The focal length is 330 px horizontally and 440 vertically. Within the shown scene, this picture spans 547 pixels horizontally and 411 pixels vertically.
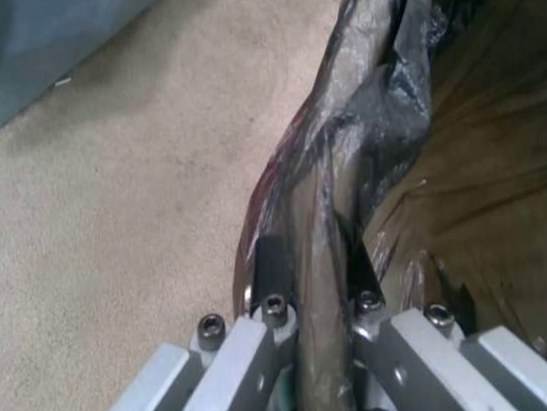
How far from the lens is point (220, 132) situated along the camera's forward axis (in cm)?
48.5

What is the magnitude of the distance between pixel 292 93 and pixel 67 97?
1.118 feet

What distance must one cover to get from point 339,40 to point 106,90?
42.0cm

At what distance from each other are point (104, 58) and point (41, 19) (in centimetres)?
19.5

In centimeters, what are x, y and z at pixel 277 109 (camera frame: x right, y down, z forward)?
(0.7, -11.9, 54.1)

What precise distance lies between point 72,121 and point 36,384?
0.804 feet

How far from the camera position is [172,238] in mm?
391

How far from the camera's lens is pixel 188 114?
1.576ft

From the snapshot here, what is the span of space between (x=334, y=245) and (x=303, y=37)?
1.998 ft

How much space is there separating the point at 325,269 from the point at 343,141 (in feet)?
0.120

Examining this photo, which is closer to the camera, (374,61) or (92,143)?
(374,61)

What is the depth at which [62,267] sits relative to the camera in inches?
13.39

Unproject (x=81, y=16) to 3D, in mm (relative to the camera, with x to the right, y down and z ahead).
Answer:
(-189, -139, 319)

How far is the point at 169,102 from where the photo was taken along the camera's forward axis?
0.480m

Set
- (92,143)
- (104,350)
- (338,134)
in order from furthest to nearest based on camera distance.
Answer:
(92,143) → (104,350) → (338,134)

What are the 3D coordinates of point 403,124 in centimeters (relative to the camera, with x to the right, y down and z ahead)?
(4.9, -2.3, 12.2)

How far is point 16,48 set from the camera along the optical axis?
0.948 feet

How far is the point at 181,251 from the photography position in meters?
0.387

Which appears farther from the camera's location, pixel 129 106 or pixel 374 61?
pixel 129 106

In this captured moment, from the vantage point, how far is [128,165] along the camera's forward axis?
0.415m

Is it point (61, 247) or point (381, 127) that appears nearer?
point (381, 127)

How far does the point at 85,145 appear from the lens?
1.342ft

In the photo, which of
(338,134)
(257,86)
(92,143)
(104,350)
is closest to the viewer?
(338,134)
